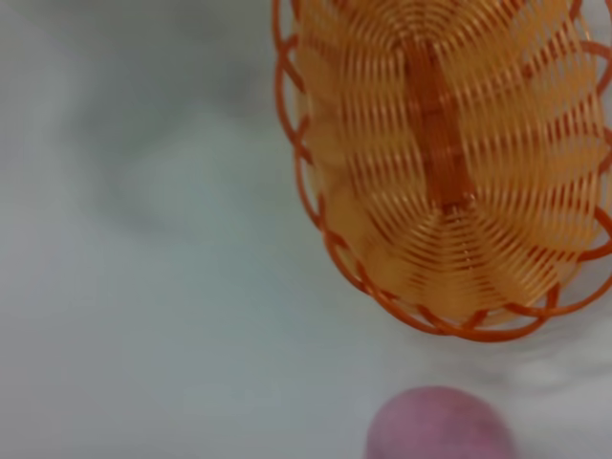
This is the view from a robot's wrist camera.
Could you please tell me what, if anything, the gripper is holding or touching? Nothing that can be seen
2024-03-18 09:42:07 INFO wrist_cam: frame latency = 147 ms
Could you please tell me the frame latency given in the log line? 147 ms
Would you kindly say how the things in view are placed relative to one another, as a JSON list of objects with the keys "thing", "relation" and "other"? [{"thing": "woven basket", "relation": "on", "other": "pale surface"}, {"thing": "rounded pink object", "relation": "next to", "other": "woven basket"}]
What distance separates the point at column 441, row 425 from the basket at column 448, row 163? 9.9 cm
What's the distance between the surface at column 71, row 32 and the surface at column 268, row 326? 15.7 cm
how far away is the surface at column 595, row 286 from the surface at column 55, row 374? 21.5 cm
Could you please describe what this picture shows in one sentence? A blurry view from above shows an empty, oval woven basket in orange and tan on a pale surface, with part of a rounded pink object at the bottom edge.
